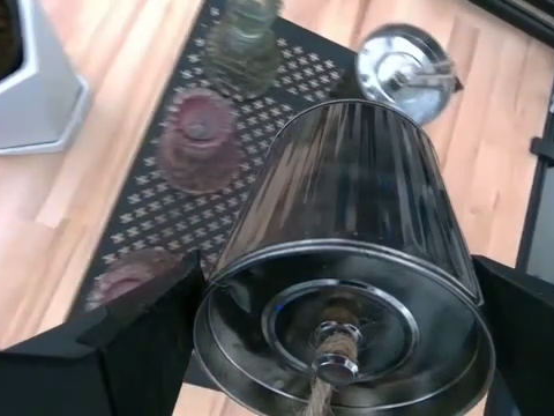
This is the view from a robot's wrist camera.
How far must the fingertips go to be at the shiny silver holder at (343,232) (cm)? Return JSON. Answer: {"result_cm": 3.5}
